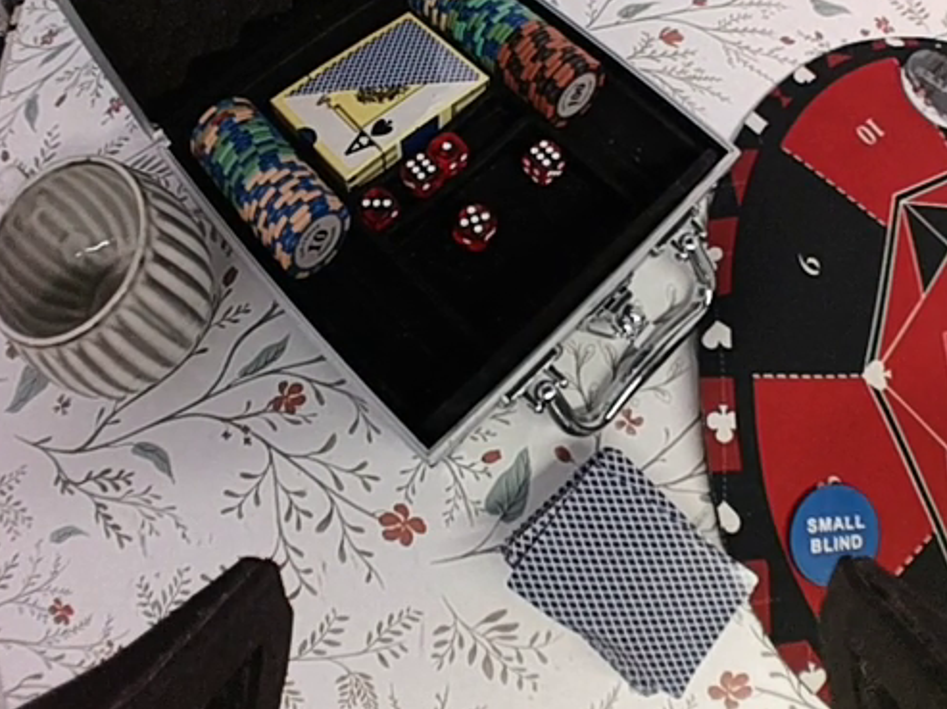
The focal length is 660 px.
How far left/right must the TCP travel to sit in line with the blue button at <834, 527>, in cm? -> Right by 12.9 centimetres.
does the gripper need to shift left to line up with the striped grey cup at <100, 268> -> Yes.
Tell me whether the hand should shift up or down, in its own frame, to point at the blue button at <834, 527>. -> Down.
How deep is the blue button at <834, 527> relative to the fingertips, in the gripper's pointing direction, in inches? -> Roughly 5.1 inches.
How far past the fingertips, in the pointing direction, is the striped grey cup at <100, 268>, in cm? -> Roughly 18.6 centimetres.
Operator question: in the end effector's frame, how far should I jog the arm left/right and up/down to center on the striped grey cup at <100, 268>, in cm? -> Left by 22.9 centimetres, then down by 3.0 centimetres.
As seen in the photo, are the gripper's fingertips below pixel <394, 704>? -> No.
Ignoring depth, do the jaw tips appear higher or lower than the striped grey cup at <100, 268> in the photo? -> Lower.
